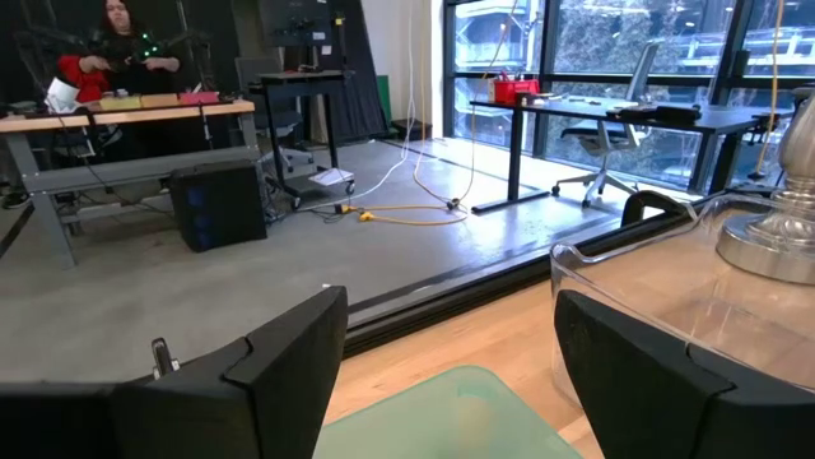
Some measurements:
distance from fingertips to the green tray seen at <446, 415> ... 5.4 in
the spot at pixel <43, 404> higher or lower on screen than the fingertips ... lower
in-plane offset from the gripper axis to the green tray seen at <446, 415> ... right: 0.3 in; down: 4.4 in
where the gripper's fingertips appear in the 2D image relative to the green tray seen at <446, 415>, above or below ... above
